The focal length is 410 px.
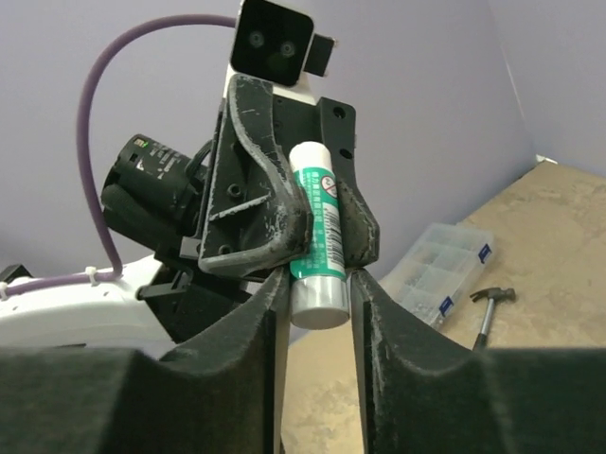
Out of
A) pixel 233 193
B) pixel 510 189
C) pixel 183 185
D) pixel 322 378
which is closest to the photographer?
pixel 233 193

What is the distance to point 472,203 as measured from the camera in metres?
0.85

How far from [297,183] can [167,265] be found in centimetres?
19.0

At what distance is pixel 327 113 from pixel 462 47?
63.4 cm

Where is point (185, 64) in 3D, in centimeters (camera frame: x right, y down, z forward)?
(-17.8, -24.6, 63.6)

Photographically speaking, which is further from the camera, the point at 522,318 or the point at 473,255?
the point at 473,255

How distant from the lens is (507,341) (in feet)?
1.83

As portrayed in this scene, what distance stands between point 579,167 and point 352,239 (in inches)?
30.87

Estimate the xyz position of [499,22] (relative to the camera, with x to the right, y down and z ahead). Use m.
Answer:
(0.348, -0.363, 0.707)

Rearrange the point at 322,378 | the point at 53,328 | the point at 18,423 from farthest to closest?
the point at 322,378 > the point at 53,328 > the point at 18,423

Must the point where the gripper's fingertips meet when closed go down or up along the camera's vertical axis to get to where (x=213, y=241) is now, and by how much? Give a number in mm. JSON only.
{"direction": "up", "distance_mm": 21}

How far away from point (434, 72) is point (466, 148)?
0.547 feet

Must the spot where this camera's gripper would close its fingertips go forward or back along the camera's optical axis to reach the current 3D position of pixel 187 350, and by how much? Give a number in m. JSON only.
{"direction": "back", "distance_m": 0.066}

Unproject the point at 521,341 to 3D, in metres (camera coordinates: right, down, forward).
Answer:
(0.302, 0.159, 0.548)

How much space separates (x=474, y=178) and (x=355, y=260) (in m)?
0.78

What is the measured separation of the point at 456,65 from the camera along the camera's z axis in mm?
734

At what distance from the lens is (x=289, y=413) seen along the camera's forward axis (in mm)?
691

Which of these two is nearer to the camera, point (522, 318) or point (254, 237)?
point (254, 237)

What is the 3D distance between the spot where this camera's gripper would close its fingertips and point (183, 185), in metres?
0.16

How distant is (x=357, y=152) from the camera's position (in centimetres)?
75.2

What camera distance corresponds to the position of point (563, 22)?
58.4cm

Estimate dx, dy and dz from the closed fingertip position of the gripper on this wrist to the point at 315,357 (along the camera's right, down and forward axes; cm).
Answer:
(1.8, 21.4, 60.7)

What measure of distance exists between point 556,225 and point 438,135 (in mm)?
264

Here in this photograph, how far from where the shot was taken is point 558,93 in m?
0.68

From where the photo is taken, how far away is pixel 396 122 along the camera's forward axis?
0.75 meters

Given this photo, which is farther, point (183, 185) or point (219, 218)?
point (183, 185)

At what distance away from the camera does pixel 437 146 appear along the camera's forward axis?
784 millimetres
